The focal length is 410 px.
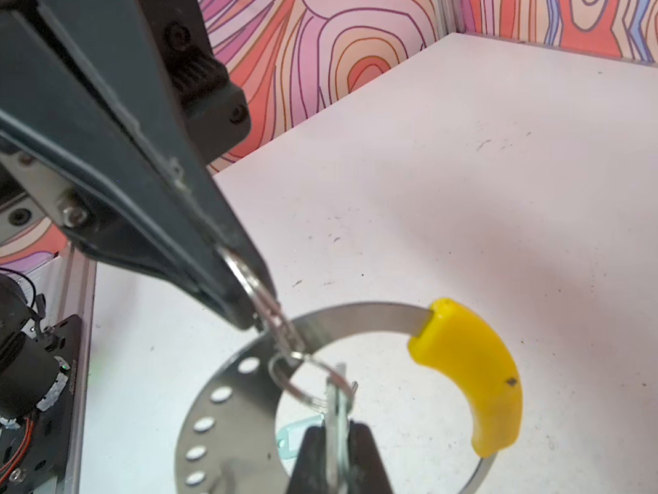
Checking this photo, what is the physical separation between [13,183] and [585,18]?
0.673 metres

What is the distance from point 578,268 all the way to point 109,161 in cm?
34.5

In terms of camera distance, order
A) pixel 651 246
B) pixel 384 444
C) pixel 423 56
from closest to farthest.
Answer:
pixel 384 444, pixel 651 246, pixel 423 56

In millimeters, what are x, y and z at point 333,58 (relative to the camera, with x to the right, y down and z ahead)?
(7, -318, 718)

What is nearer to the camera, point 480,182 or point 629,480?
point 629,480

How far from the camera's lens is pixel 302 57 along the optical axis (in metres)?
0.697

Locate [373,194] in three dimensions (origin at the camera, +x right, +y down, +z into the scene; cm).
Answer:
(5.2, -6.0, 48.8)

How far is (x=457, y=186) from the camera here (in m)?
0.444

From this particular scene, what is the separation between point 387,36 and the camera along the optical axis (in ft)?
2.418

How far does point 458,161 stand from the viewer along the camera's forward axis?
473 mm

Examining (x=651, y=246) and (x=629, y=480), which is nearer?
(x=629, y=480)

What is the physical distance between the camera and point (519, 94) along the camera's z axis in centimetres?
52.3

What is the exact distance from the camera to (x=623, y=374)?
0.266 meters

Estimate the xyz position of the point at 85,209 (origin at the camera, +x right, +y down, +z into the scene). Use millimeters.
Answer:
(-67, -10, 114)

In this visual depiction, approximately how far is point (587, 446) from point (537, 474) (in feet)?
0.109

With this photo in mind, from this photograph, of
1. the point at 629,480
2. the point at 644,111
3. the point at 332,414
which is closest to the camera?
the point at 332,414

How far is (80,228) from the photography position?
11.7cm

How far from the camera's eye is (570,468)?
0.245 metres

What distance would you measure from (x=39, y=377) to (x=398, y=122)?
0.506 m

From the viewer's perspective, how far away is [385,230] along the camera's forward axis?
0.437 meters

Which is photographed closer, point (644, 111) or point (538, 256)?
point (538, 256)

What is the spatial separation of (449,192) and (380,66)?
416mm

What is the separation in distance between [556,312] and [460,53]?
50.1cm
